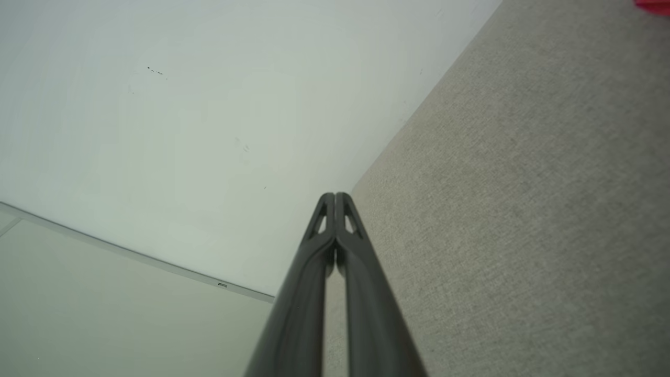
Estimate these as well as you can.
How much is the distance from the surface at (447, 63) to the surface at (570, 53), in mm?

approximately 385 mm

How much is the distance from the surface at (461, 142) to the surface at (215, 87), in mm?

approximately 565 mm

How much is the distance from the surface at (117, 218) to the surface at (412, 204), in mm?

approximately 1050 mm

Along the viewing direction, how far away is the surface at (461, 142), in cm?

approximately 25.7 cm

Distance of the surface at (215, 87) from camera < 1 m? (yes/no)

yes

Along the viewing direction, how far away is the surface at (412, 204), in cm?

approximately 28.6 cm

